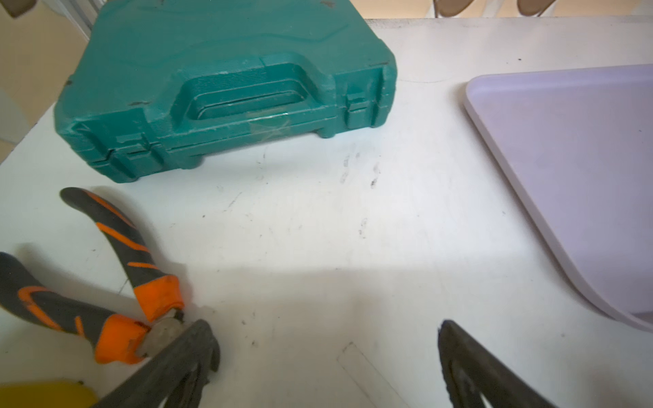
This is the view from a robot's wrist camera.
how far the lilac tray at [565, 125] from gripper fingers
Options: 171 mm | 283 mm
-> 283 mm
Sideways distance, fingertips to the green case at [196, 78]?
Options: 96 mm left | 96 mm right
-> 96 mm left
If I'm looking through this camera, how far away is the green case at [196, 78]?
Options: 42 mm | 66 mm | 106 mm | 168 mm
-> 168 mm
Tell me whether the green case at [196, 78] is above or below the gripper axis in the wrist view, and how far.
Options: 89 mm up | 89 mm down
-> 89 mm up
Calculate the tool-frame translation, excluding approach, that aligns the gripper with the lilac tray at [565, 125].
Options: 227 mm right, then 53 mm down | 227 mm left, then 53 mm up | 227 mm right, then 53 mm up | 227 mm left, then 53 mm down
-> 227 mm right, then 53 mm up
